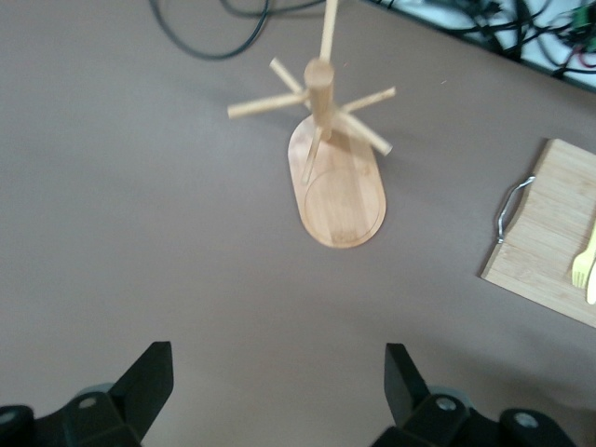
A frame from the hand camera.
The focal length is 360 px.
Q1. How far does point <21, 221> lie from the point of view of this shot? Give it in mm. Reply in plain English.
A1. The depth of point <21, 221> is 622 millimetres.

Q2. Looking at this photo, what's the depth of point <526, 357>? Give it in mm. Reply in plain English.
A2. The camera depth at point <526, 357> is 587 millimetres.

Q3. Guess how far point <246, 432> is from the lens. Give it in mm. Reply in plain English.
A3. The estimated depth of point <246, 432> from the camera is 628 millimetres.

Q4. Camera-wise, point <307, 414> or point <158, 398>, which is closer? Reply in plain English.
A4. Comparing point <307, 414> and point <158, 398>, the smaller distance from the camera belongs to point <158, 398>.

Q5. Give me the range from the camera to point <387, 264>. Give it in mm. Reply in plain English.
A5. By my estimate, point <387, 264> is 589 millimetres from the camera.

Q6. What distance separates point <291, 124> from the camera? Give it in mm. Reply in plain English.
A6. By my estimate, point <291, 124> is 582 millimetres from the camera.

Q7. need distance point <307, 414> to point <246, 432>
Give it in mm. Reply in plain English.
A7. The segment joining point <307, 414> and point <246, 432> has a length of 114 millimetres.

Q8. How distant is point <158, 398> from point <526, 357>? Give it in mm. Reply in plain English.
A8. Going straight from point <526, 357> to point <158, 398> covers 635 millimetres.

